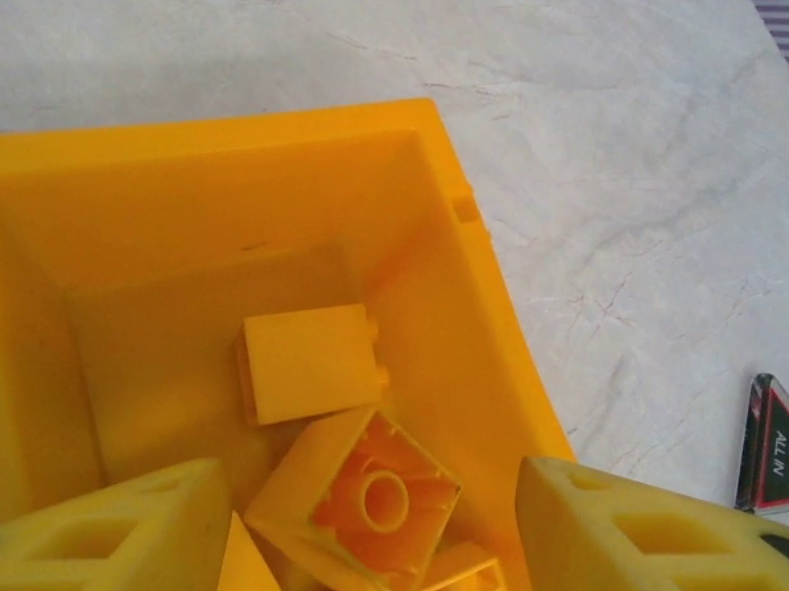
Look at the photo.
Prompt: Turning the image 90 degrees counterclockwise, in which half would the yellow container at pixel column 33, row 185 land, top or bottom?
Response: bottom

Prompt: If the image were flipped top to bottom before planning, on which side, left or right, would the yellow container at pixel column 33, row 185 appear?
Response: left

